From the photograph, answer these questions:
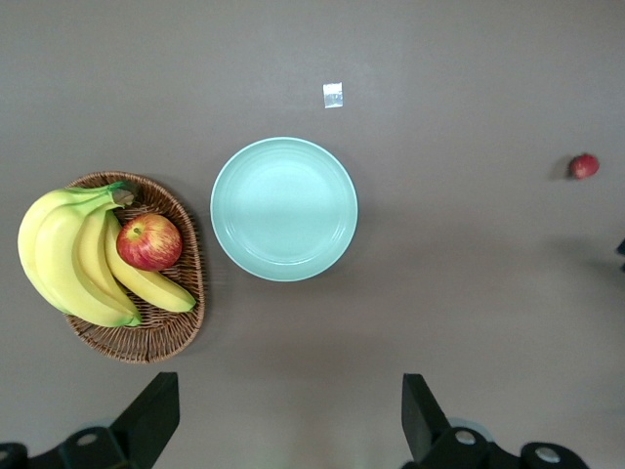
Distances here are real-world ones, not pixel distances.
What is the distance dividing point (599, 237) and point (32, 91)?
0.81 meters

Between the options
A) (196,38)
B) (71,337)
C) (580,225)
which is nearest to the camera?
(196,38)

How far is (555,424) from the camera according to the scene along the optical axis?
626mm

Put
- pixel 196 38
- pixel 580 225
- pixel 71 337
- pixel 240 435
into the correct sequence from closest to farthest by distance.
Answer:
1. pixel 196 38
2. pixel 580 225
3. pixel 71 337
4. pixel 240 435

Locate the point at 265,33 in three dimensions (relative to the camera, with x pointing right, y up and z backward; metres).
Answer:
(-0.064, 0.261, -0.480)

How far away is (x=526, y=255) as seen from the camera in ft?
1.82

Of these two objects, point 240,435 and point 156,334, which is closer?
point 156,334

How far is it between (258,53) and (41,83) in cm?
29.0

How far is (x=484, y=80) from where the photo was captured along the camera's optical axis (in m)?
0.49

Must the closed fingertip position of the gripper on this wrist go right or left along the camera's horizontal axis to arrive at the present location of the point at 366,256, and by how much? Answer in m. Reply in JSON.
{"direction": "right", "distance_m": 0.085}

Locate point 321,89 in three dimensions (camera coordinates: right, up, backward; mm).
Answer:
(8, 196, -496)

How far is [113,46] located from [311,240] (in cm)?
36.1

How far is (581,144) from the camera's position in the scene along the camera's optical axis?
51.6 cm

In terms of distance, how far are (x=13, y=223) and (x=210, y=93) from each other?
0.35 meters

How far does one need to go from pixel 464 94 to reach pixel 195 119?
14.13 inches

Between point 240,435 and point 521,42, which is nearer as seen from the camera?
point 521,42

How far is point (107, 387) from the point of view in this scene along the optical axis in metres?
0.61

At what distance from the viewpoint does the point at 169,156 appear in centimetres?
51.6

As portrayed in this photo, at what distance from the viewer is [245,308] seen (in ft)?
1.88

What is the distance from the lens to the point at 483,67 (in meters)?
0.49

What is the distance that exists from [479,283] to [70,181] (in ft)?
2.00

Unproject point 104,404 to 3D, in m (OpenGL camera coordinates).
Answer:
(-0.344, -0.270, -0.613)

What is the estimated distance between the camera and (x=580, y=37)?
483 millimetres

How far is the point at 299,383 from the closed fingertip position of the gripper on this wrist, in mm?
472

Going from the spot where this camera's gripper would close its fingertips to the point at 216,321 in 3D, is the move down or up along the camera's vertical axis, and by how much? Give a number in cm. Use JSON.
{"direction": "down", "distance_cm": 6.5}

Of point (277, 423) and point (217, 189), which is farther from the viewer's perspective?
point (277, 423)

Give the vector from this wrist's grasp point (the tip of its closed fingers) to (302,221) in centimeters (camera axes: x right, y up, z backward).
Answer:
(-0.8, 8.7, -37.1)
